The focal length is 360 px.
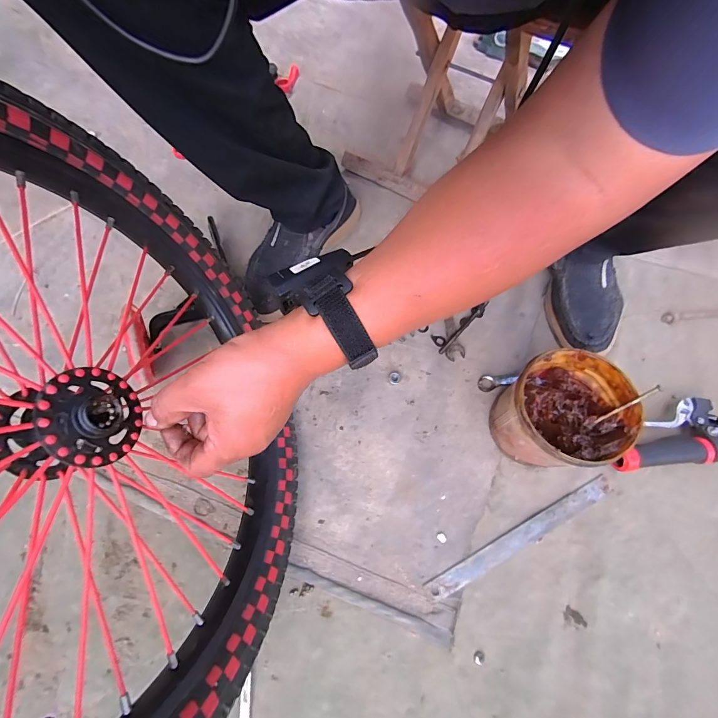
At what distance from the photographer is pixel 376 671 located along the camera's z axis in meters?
0.382

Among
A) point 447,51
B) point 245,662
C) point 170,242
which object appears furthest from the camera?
point 447,51

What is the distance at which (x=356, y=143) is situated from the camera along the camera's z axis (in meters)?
0.696

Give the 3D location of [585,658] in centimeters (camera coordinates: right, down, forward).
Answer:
(24.2, 32.0, 38.0)

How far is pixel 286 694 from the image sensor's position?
0.380 meters

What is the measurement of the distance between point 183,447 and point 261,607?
7.03 inches

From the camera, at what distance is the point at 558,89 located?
7.46 inches

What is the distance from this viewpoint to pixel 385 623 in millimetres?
394

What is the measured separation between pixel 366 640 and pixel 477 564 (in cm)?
15.0

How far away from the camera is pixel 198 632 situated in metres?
0.291

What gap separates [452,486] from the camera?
0.458m

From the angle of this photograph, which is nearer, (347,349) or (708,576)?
(347,349)

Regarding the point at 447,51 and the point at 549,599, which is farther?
the point at 447,51

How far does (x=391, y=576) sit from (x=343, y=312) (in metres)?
0.346

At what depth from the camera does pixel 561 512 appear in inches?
17.40

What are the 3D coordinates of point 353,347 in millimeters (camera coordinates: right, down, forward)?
(-4, -8, 238)

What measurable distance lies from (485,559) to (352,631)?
17.2 centimetres

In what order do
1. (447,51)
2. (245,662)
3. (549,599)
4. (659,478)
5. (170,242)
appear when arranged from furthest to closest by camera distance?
(447,51) → (659,478) → (549,599) → (170,242) → (245,662)

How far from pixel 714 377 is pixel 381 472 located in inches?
20.16

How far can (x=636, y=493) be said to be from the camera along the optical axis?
0.453m

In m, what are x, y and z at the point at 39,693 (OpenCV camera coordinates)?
(-0.340, 0.355, 0.377)

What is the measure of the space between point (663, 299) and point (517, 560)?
0.467m

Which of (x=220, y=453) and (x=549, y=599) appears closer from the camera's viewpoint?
(x=220, y=453)
